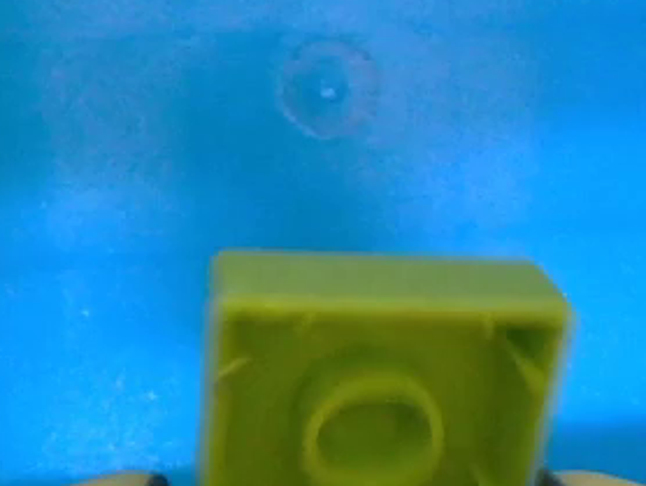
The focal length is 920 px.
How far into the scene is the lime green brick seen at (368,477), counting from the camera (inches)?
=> Roughly 3.5 in.
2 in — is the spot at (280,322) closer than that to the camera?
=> No.
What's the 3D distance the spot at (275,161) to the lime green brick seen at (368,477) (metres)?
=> Roughly 0.066 m.
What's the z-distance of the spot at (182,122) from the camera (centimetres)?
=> Roughly 14.2 cm.
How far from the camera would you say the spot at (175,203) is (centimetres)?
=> Roughly 14.4 cm.
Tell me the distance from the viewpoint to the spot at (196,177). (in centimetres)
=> Roughly 14.4 cm.
